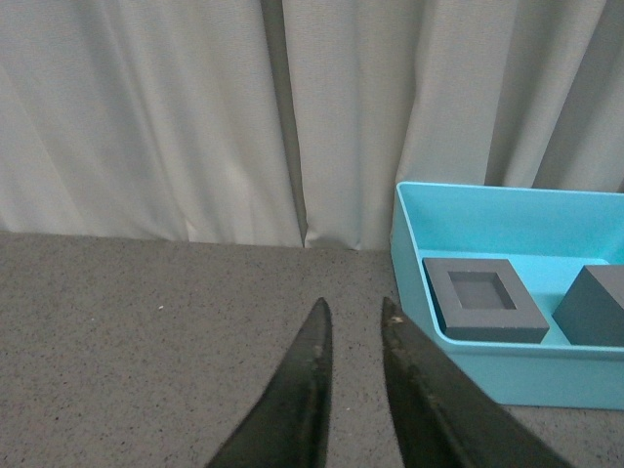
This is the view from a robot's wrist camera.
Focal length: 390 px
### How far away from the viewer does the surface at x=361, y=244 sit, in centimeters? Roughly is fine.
54 cm.

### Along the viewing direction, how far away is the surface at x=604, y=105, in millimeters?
433 mm.

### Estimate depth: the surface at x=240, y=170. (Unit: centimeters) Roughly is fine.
49 cm.

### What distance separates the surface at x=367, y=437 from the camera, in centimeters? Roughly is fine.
33 cm.

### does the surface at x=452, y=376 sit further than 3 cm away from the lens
Yes.

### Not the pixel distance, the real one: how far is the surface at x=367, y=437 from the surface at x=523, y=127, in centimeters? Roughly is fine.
37 cm.

